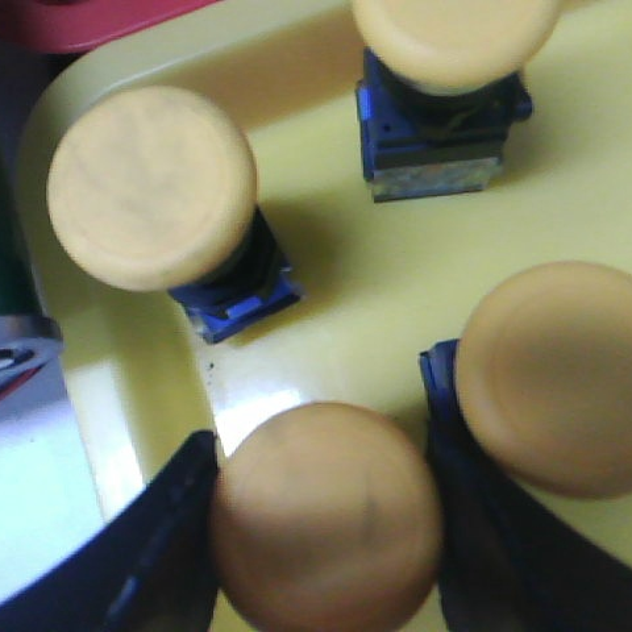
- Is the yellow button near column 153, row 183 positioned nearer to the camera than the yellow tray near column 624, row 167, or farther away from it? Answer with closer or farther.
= closer
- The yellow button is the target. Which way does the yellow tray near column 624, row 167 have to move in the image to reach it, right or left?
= left
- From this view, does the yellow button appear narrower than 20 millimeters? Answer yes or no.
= no
